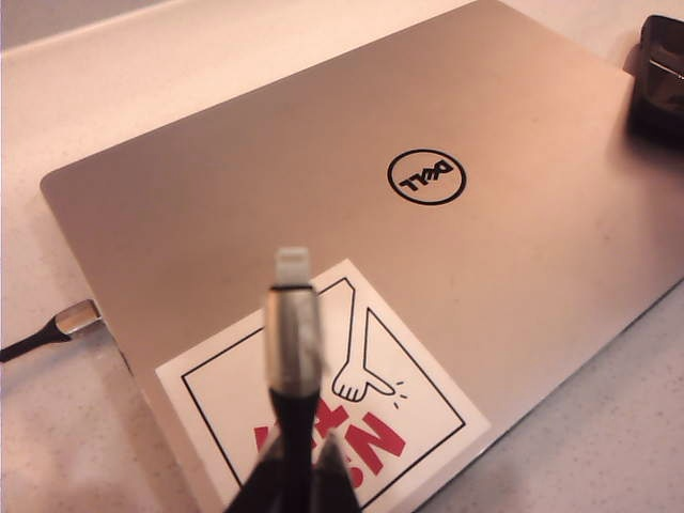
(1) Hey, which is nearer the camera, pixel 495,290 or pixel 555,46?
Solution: pixel 495,290
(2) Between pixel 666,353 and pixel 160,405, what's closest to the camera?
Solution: pixel 160,405
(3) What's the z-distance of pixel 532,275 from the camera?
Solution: about 215 mm
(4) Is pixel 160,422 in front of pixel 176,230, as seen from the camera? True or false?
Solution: true
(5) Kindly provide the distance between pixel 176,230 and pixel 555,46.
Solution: about 268 mm
